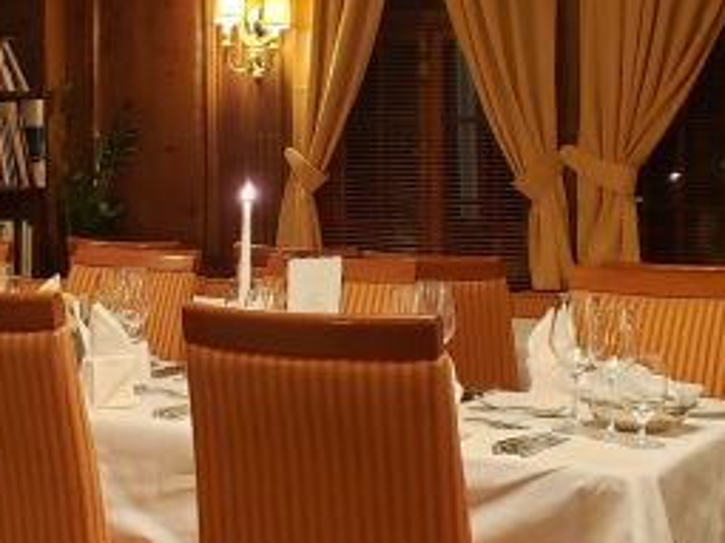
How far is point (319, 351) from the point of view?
81.9 inches

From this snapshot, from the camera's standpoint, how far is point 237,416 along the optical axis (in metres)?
2.17

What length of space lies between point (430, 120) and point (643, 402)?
3924 mm

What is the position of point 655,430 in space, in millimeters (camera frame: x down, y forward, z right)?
(268, 2744, 489)

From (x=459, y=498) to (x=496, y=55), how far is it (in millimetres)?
4352

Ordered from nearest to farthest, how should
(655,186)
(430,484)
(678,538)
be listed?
(430,484) < (678,538) < (655,186)

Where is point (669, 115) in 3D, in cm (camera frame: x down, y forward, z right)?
(-58, 601, 113)

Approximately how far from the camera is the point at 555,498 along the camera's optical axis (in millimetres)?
2400

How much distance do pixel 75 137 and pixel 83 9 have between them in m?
0.56

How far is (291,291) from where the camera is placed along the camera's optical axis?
311 centimetres

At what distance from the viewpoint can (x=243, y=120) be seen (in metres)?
6.67

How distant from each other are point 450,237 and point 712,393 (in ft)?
10.2

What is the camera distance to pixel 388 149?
6595 mm

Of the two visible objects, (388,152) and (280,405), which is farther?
(388,152)

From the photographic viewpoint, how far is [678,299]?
11.7 feet

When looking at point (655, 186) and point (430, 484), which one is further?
point (655, 186)

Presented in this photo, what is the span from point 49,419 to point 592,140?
13.3 ft

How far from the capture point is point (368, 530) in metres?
2.12

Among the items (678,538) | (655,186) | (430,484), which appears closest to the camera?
(430,484)

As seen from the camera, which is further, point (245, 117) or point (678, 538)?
point (245, 117)

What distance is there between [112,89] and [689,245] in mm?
2519

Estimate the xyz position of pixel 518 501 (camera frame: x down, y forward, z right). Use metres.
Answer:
(0.35, 2.42, 0.23)

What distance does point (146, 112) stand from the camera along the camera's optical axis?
6.83 meters
